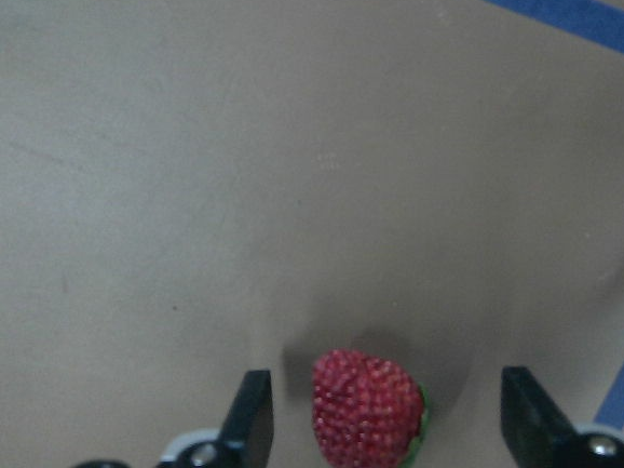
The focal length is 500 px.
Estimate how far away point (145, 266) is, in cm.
15.0
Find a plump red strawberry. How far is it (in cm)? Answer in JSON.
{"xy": [368, 411], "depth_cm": 12.8}
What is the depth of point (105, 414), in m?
0.160
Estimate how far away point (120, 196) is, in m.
0.145
